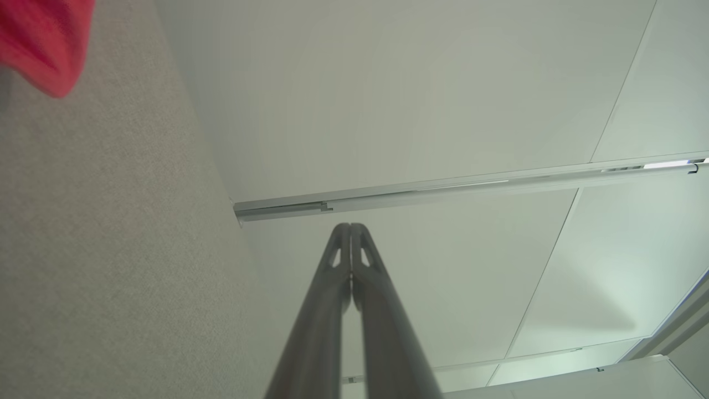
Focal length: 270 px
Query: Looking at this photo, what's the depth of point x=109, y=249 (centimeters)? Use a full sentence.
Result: From the viewpoint of this photo, point x=109, y=249 is 17.0cm away.
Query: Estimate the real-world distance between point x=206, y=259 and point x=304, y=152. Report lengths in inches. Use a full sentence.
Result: The estimated distance from point x=304, y=152 to point x=206, y=259 is 13.2in.
